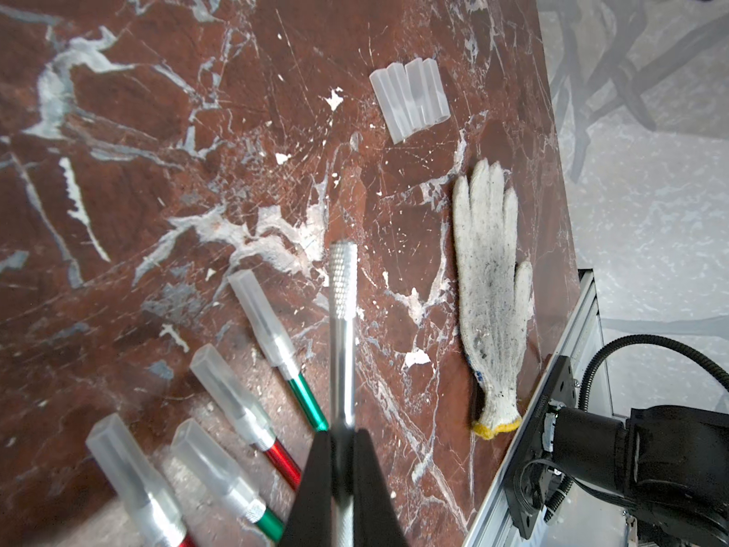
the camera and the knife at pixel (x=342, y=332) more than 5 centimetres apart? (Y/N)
Y

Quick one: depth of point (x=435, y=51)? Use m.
0.240 metres or so.

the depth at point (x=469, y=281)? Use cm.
The camera is 25.1 centimetres from point (x=469, y=281).

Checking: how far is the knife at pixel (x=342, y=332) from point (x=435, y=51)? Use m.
Just about 0.240 metres.

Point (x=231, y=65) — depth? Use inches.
Estimated at 5.0 inches.

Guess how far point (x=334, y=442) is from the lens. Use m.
The camera is 0.087 metres from point (x=334, y=442).

